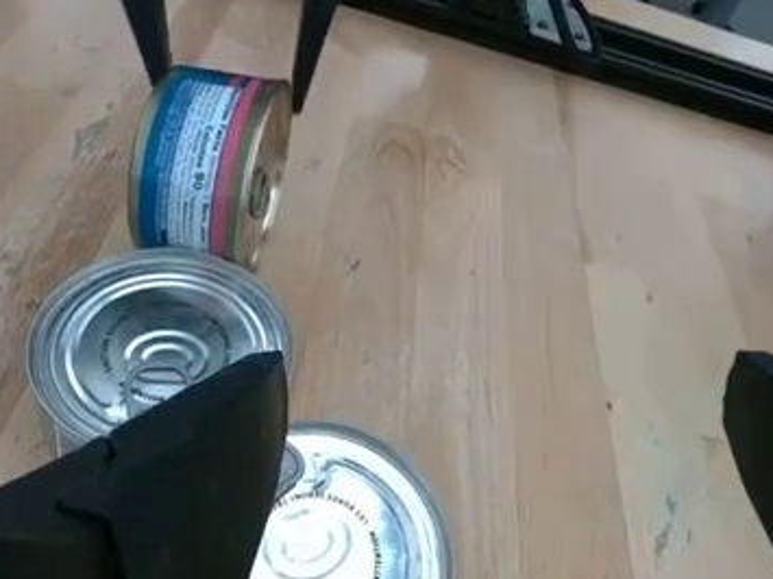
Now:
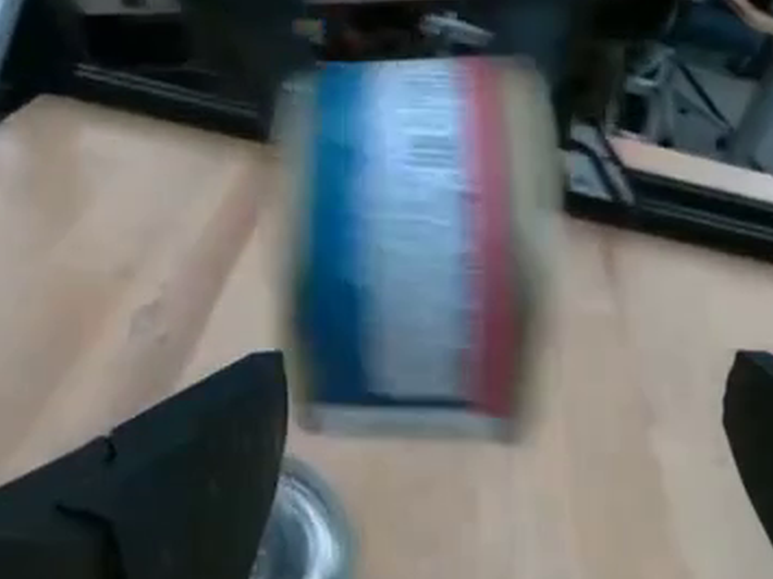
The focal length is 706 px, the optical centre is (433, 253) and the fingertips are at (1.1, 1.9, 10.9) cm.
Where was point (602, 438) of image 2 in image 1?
[538, 271]
